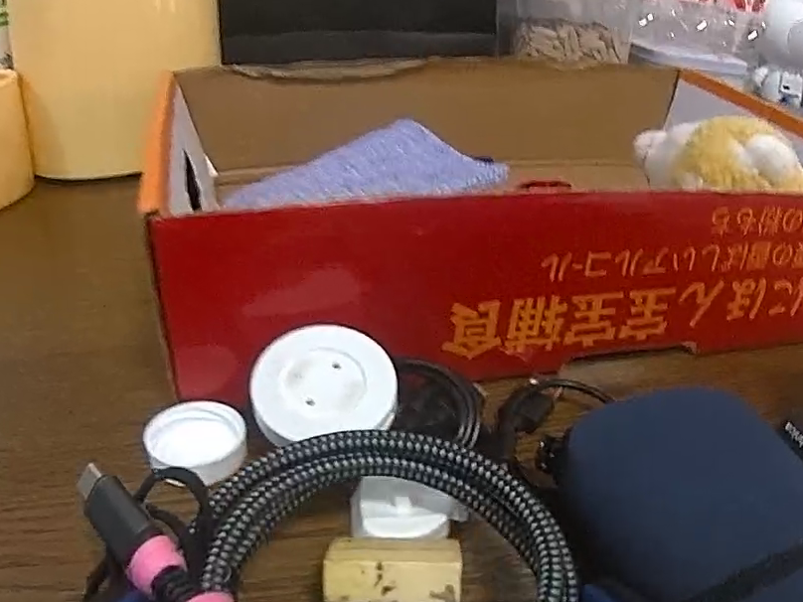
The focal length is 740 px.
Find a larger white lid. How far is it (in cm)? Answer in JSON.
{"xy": [318, 380], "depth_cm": 20.7}
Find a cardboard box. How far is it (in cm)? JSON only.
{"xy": [566, 263], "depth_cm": 22.8}
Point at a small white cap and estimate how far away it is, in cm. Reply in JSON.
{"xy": [191, 434], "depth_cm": 21.6}
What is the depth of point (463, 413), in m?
0.21
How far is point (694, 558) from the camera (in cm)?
15.1
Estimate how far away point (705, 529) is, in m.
0.16
